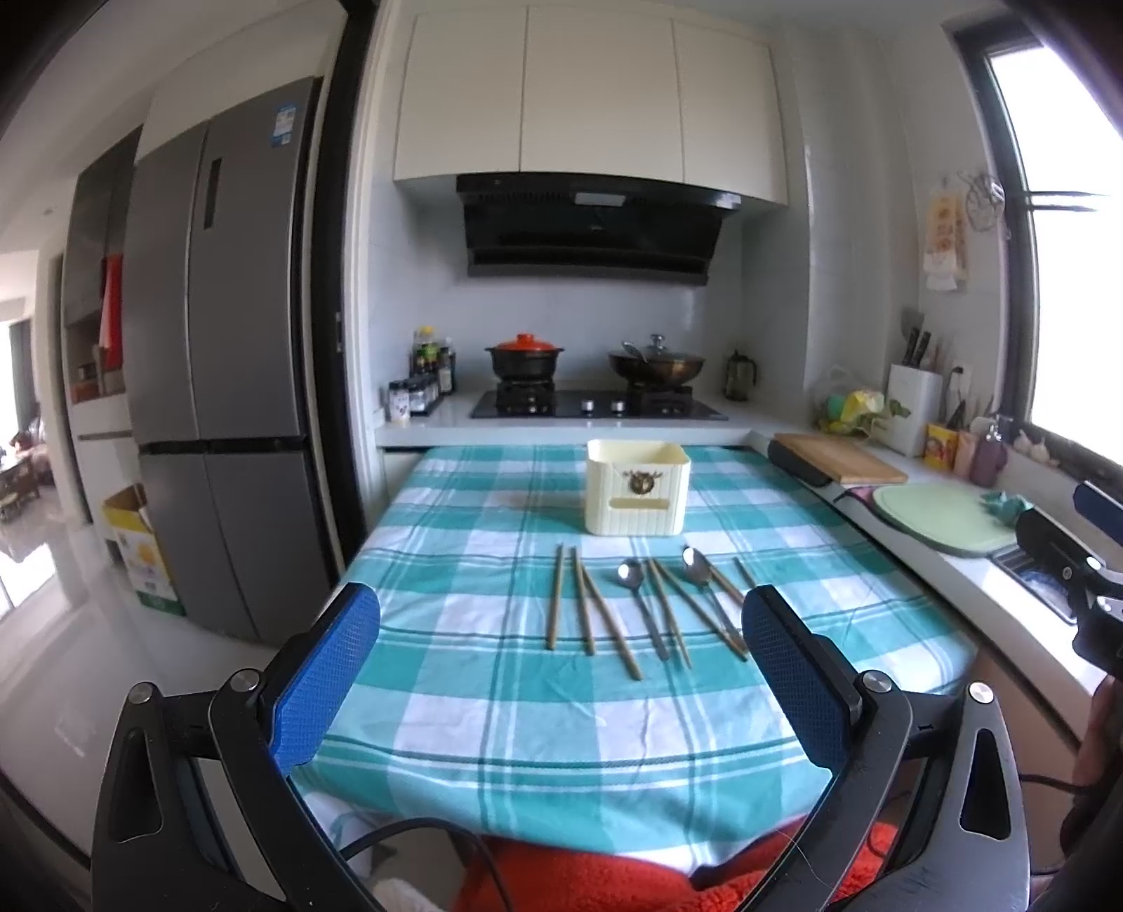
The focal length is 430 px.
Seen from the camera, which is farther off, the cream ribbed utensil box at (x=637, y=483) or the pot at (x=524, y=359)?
Looks like the pot.
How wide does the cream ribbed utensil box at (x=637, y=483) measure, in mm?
161 mm
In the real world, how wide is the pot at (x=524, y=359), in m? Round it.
About 0.20 m across.
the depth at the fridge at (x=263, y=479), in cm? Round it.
About 104 cm.
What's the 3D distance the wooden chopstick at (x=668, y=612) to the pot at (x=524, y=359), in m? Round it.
Roughly 0.96 m.
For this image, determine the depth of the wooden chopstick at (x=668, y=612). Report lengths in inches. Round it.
20 in from the camera.
